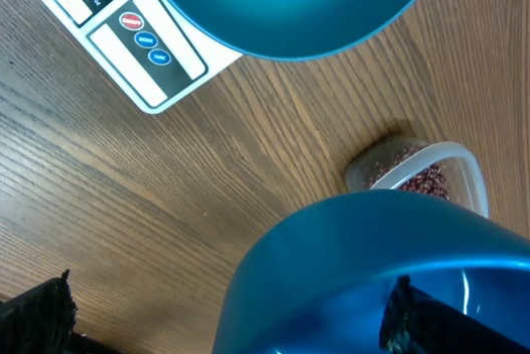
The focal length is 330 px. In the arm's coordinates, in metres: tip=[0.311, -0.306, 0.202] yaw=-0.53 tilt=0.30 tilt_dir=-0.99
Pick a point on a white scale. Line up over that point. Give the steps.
White scale: pixel (157, 55)
Spot straight below the gripper: (166, 90)
Gap right in the picture ~ -0.004 m
Gap up in the picture ~ 0.026 m
Picture right, in the arm's axes = (cos(yaw), sin(yaw)) = (cos(-0.53), sin(-0.53)) = (0.863, -0.506)
Picture up, in the arm's axes = (-sin(yaw), cos(yaw)) = (0.506, 0.863)
Move = gap right * picture right + gap up * picture up = -0.004 * (0.863, -0.506) + 0.026 * (0.506, 0.863) = (0.010, 0.024) m
New position = tip + move = (0.311, -0.306) + (0.010, 0.024) = (0.321, -0.282) m
Distance to move = sqrt(0.010**2 + 0.024**2) = 0.026 m
Lined up already (within 0.02 m)? 0.026 >= 0.02, so no
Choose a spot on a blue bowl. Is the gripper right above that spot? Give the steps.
Blue bowl: pixel (276, 29)
Spot straight below the gripper: (166, 90)
Gap right in the picture ~ 0.062 m
Gap up in the picture ~ 0.050 m
Picture right, in the arm's axes = (cos(yaw), sin(yaw)) = (cos(-0.53), sin(-0.53)) = (0.863, -0.506)
Picture up, in the arm's axes = (-sin(yaw), cos(yaw)) = (0.506, 0.863)
Move = gap right * picture right + gap up * picture up = 0.062 * (0.863, -0.506) + 0.050 * (0.506, 0.863) = (0.079, 0.012) m
New position = tip + move = (0.311, -0.306) + (0.079, 0.012) = (0.390, -0.294) m
Distance to move = sqrt(0.079**2 + 0.012**2) = 0.080 m
Lined up (within 0.02 m)? 0.080 >= 0.02, so no
